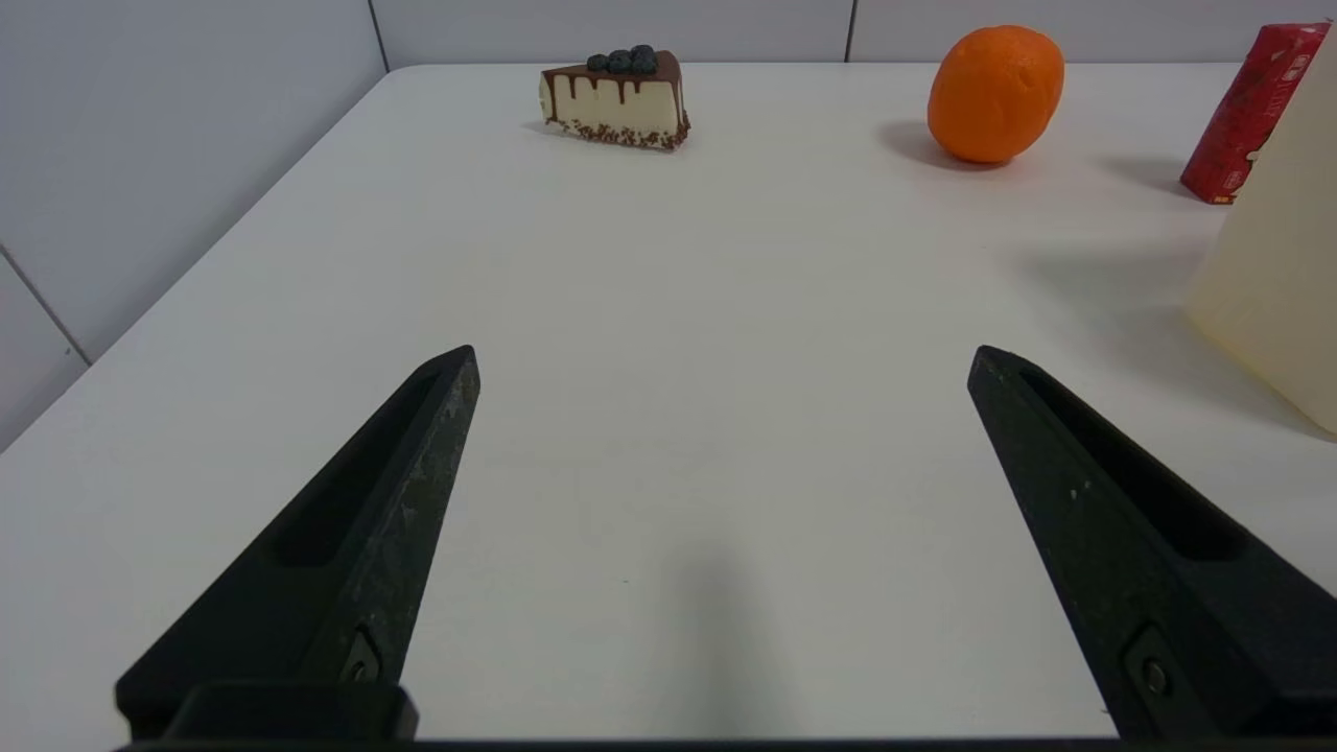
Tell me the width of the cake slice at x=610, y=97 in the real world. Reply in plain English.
The real-world width of the cake slice at x=610, y=97 is close to 0.056 m.

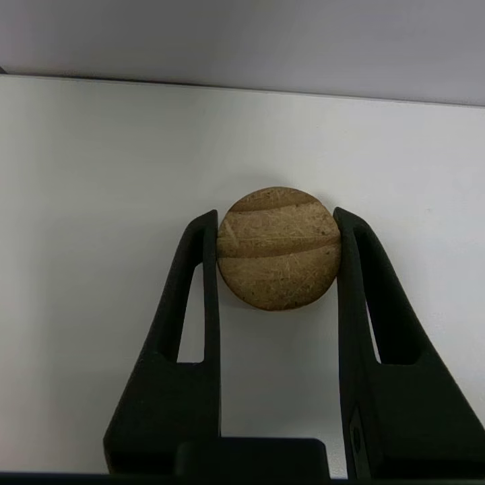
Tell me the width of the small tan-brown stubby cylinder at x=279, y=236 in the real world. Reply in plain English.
The real-world width of the small tan-brown stubby cylinder at x=279, y=236 is close to 0.030 m.

